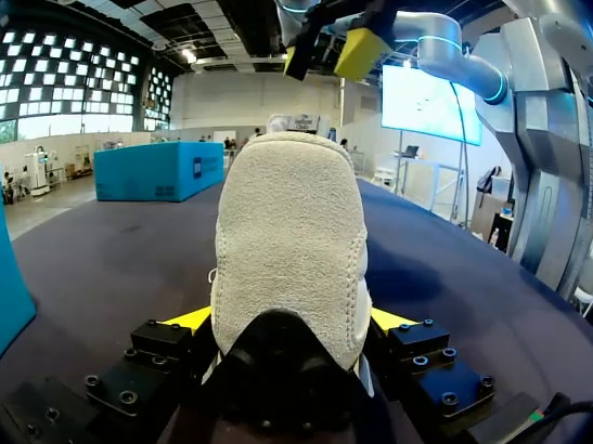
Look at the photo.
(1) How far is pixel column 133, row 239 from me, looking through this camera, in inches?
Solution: About 10.7 inches
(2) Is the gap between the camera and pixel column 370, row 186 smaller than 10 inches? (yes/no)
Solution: No
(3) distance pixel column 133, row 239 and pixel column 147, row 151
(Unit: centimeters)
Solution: About 27.3 centimeters
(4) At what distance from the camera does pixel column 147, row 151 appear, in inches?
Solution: About 17.0 inches
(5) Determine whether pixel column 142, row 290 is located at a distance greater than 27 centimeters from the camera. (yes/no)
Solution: No
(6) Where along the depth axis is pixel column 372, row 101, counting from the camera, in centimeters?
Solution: About 533.0 centimeters
